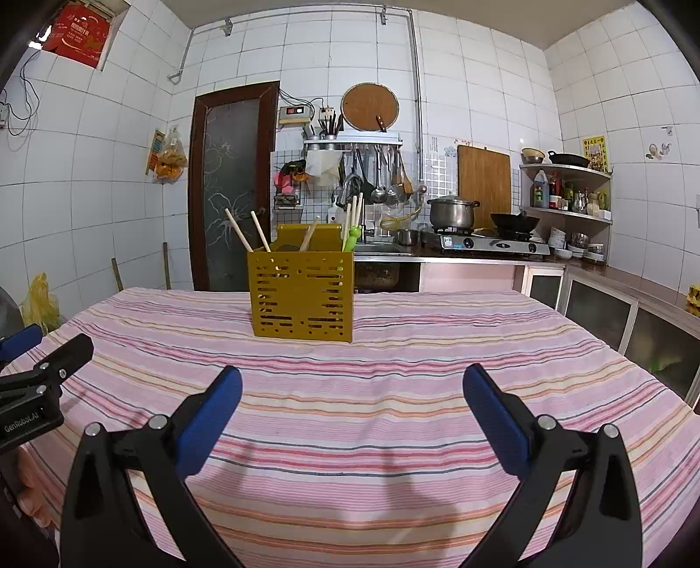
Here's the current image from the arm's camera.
In camera coordinates, the spot at pixel [516, 207] has a depth of 1.66 m.
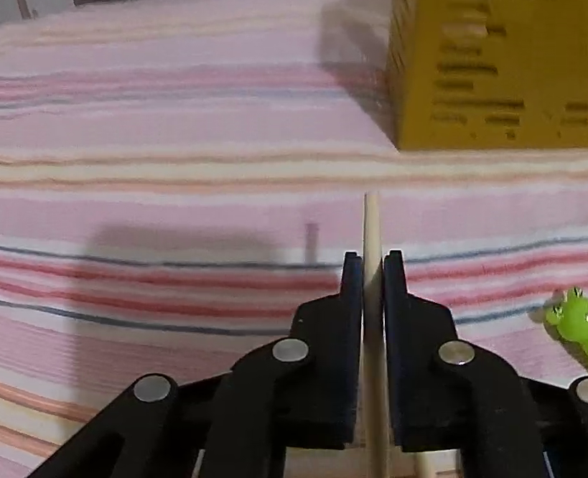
In camera coordinates, the spot at pixel [558, 256] has a depth of 0.18 m.
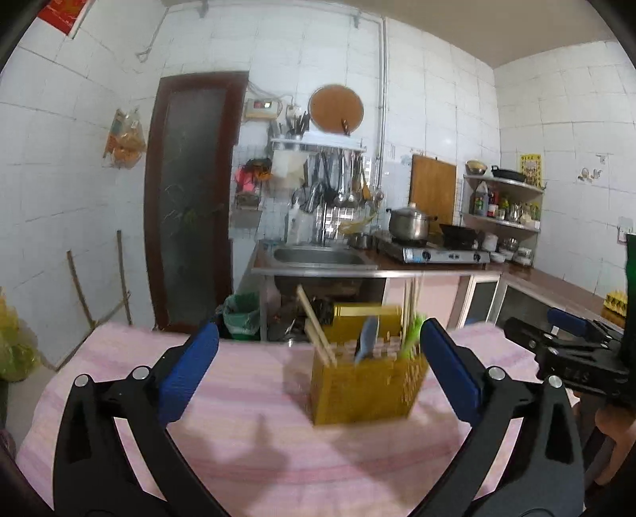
In camera coordinates, the spot at pixel [355, 221] has a depth of 1.59 m.
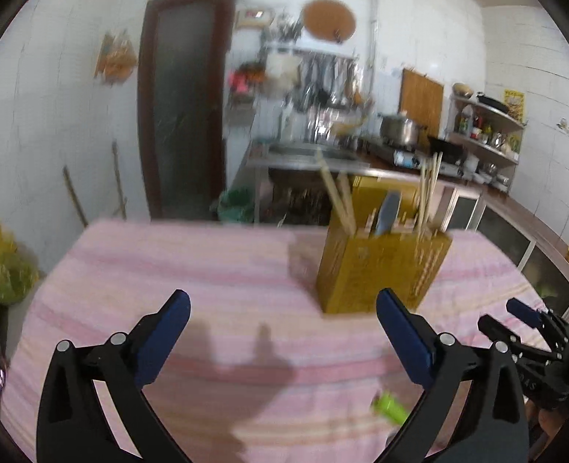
In camera coordinates, the spot at pixel [288, 140] has a depth of 1.37 m.
